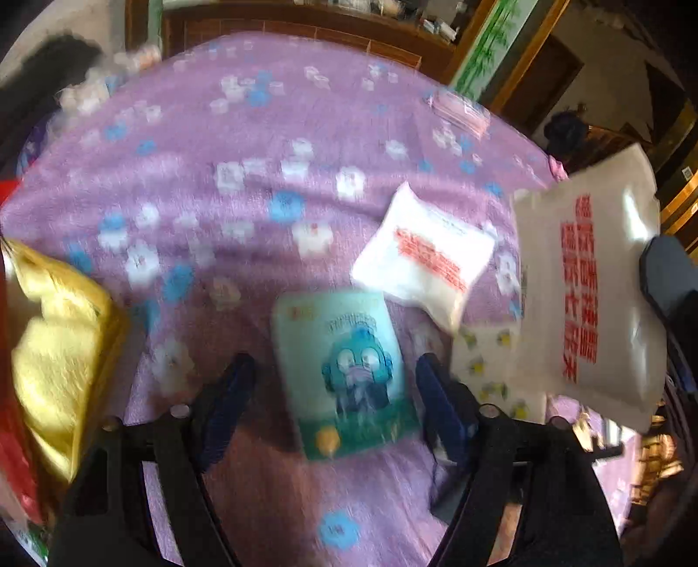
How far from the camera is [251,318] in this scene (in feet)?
0.422

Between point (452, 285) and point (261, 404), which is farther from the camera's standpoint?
point (452, 285)

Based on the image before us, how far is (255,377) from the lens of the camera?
11.7cm

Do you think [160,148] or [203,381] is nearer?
[203,381]

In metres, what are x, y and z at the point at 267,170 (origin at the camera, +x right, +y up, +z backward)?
(-0.042, 0.071, -0.151)

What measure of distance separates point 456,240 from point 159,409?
198 mm

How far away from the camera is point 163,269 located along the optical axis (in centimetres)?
12.7

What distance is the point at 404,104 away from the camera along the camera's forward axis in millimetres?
300

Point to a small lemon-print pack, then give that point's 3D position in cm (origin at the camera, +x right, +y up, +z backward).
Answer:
(493, 371), at (7.8, -4.1, -11.2)

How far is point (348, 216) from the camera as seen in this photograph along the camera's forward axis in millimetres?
162

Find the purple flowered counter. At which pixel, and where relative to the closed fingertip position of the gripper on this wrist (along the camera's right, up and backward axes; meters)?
(262, 175), offset (-0.045, 0.103, -0.020)

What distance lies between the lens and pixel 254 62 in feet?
0.904

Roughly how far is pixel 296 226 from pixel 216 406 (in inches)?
4.12

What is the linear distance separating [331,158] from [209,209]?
110 mm

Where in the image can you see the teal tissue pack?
(345, 371)

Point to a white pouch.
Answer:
[428, 257]

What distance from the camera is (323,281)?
144 mm

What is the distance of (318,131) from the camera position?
0.218 meters

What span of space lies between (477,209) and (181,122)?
0.916 ft

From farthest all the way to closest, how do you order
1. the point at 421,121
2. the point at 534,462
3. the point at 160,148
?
the point at 421,121 > the point at 160,148 > the point at 534,462

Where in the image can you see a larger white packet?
(585, 288)

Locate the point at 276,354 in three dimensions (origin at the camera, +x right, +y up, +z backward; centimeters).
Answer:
(-2.9, -3.2, -12.5)
